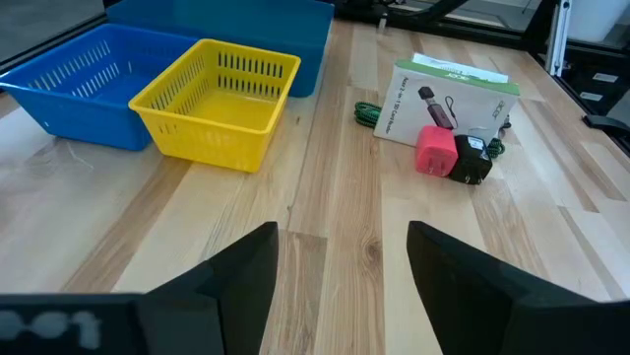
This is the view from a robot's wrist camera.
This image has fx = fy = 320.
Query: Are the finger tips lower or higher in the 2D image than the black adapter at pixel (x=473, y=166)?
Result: lower
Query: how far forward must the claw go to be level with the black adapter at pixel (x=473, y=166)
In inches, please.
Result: 7.4
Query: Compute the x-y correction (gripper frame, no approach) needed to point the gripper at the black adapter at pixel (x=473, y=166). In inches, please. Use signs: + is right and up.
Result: [+5.4, -1.3]
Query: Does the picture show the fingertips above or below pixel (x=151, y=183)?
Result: below
